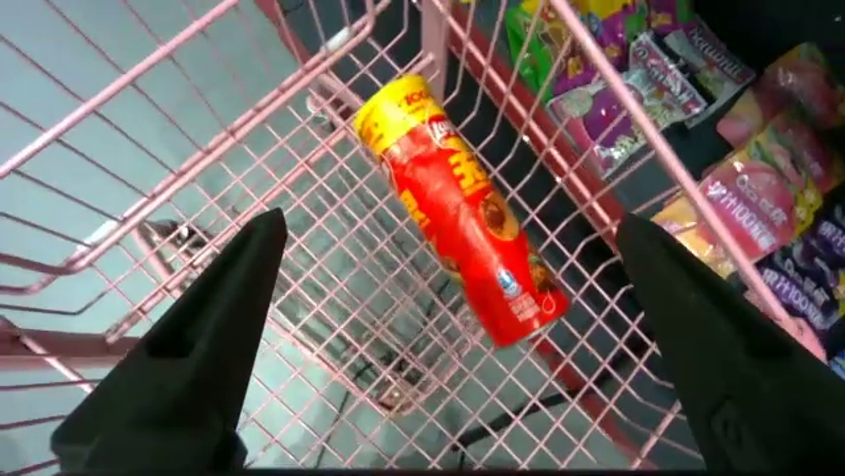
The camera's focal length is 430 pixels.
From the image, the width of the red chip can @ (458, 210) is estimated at 5.6cm.
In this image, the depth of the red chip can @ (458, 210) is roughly 28.7cm.
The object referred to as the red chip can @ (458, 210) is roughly 19.1cm long.
